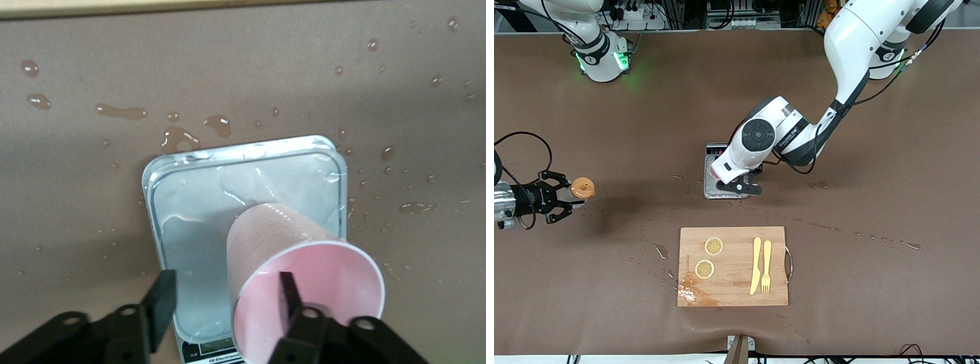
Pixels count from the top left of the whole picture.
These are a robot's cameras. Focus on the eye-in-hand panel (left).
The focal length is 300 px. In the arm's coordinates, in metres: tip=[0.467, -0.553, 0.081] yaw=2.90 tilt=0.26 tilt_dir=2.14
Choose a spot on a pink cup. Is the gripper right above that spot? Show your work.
Pink cup: pixel (303, 273)
Going straight down, the gripper lands at: (227, 296)
Gap right in the picture ≈ 0.058 m
Gap up in the picture ≈ -0.011 m, ignoring height (the point only appears above the landing spot because of the viewpoint)
Picture right, in the arm's axes = (cos(yaw), sin(yaw)) = (cos(2.90), sin(2.90)) = (-0.971, 0.239)
Picture up, in the arm's axes = (-sin(yaw), cos(yaw)) = (-0.239, -0.971)
Move = gap right * picture right + gap up * picture up = 0.058 * (-0.971, 0.239) + (-0.011) * (-0.239, -0.971) = (-0.054, 0.025) m
Goal = tip + move = (0.467, -0.553) + (-0.054, 0.025) = (0.413, -0.528) m
Distance to move = sqrt((-0.054)^2 + 0.025^2) = 0.060 m
Lined up (within 0.02 m)? 0.060 >= 0.02, so no
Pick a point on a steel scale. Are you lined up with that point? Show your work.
Steel scale: pixel (190, 227)
Going straight down, the gripper lands at: (227, 296)
Gap right in the picture ≈ -0.018 m
Gap up in the picture ≈ 0.021 m
Picture right, in the arm's axes = (cos(yaw), sin(yaw)) = (cos(2.90), sin(2.90)) = (-0.971, 0.239)
Picture up, in the arm's axes = (-sin(yaw), cos(yaw)) = (-0.239, -0.971)
Move = gap right * picture right + gap up * picture up = -0.018 * (-0.971, 0.239) + 0.021 * (-0.239, -0.971) = (0.012, -0.025) m
Goal = tip + move = (0.467, -0.553) + (0.012, -0.025) = (0.479, -0.578) m
Distance to move = sqrt(0.012^2 + (-0.025)^2) = 0.028 m
Lined up (within 0.02 m)? 0.028 >= 0.02, so no
